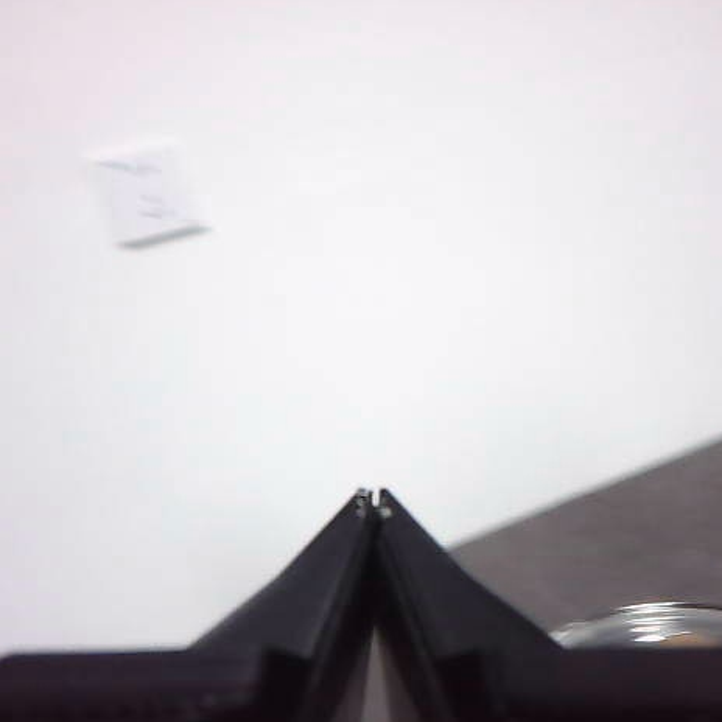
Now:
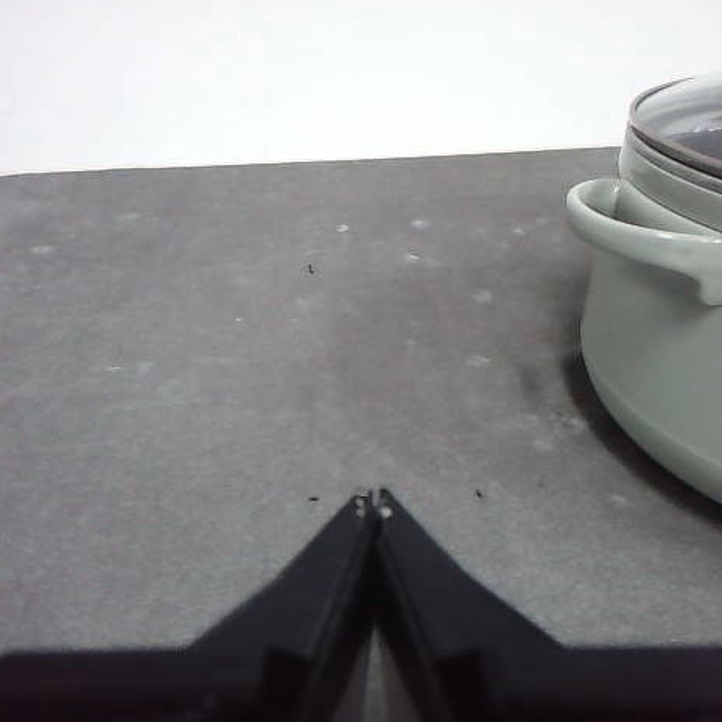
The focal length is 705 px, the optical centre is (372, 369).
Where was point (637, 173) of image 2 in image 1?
out of view
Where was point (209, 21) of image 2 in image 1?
[98, 553]
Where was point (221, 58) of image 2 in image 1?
[114, 576]
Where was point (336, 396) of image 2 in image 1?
out of view
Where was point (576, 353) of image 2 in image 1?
out of view
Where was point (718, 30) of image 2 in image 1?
[496, 426]
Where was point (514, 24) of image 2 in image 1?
[346, 473]
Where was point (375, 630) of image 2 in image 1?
on the gripper
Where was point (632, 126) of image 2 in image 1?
out of view
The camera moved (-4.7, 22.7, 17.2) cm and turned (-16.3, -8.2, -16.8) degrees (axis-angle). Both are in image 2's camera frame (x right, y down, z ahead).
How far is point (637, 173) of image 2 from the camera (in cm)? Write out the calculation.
In image 1: out of view, so can't triangulate
Estimated depth ≈ 27.9 cm
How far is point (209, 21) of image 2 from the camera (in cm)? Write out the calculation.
In image 1: (98, 553)
Lens distortion: small
Corrected for the turn = (98, 553) rotated by (16.3, 8.2, 16.8) degrees = (202, 281)
Disparity in y = 281 - 21 = 260 px
Pixels from centre = 281 - 369 = -88 px
Depth = (focal length · move down - pixels from centre · move ahead) / disparity = (705 · 22.7 - (-88) · 17.2) / 260 = (16003.5 - (-1513.6)) / 260 = 17517.1 / 260 = 67.4 cm
